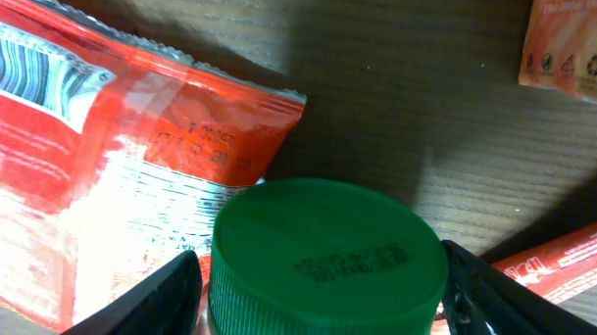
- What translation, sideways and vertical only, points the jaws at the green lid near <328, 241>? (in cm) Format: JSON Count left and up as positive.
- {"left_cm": -0.5, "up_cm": 1.6}
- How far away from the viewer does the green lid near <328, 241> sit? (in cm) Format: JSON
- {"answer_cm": 8.3}
